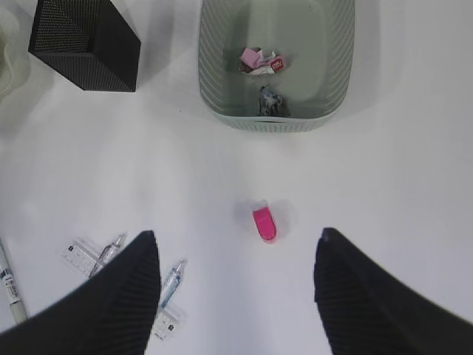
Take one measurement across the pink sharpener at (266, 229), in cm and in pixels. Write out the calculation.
Real size: about 3.8 cm
Opposite edges: (260, 209), (271, 243)
Apparent size = sqrt((271 - 260)^2 + (243 - 209)^2) = 36 px
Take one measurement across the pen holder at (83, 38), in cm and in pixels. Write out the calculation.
Real size: about 13.2 cm
Opposite edges: (30, 42), (140, 46)
Apparent size = sqrt((140 - 30)^2 + (46 - 42)^2) = 110 px
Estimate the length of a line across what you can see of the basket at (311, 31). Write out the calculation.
Real size: about 15.6 cm
Opposite edges: (198, 66), (351, 66)
Apparent size = 351 - 198 = 153 px
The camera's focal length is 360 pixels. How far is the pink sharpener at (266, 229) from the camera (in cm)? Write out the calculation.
Distance = focal length * real size / apparent size = 360 * 3.8 / 36 = 38.0 cm
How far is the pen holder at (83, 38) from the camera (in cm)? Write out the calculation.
Distance = focal length * real size / apparent size = 360 * 13.2 / 110 = 43.2 cm
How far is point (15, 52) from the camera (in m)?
0.485
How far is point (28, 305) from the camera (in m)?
0.437
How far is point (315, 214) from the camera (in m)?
0.416
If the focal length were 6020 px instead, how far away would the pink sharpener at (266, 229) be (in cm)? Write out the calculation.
Distance = focal length * real size / apparent size = 6020 * 3.8 / 36 = 635.4 cm
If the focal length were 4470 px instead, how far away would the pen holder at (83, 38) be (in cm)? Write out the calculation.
Distance = focal length * real size / apparent size = 4470 * 13.2 / 110 = 536.4 cm
